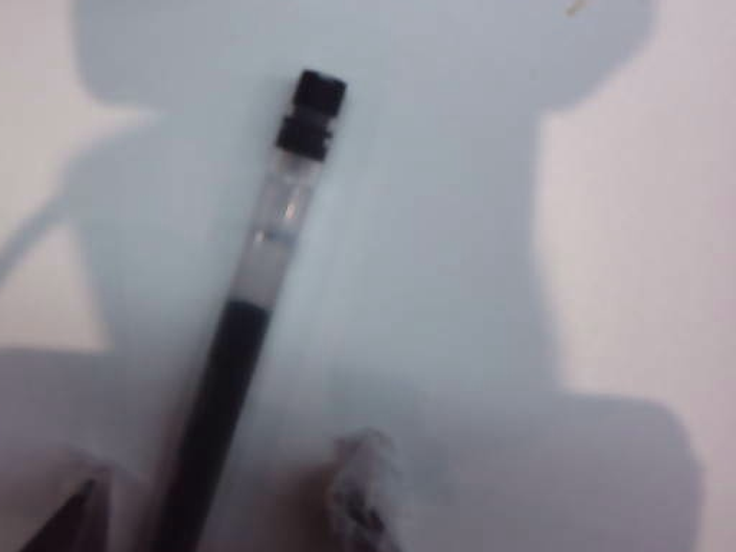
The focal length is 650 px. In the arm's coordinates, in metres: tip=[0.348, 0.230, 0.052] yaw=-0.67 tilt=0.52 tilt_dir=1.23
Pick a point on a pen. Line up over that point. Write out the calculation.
Pen: pixel (249, 329)
Going straight down, the gripper lands at: (235, 474)
Gap right in the picture: about 0.002 m
Gap up in the picture: about 0.023 m
Picture right, in the arm's axes = (cos(yaw), sin(yaw)) = (cos(-0.67), sin(-0.67)) = (0.784, -0.621)
Picture up, in the arm's axes = (-sin(yaw), cos(yaw)) = (0.621, 0.784)
Move = gap right * picture right + gap up * picture up = 0.002 * (0.784, -0.621) + 0.023 * (0.621, 0.784) = (0.016, 0.017) m
Goal = tip + move = (0.348, 0.230) + (0.016, 0.017) = (0.364, 0.247) m
Length of the move = sqrt(0.016^2 + 0.017^2) = 0.023 m
Lined up before moving (within 0.02 m)? 0.023 >= 0.02, so no
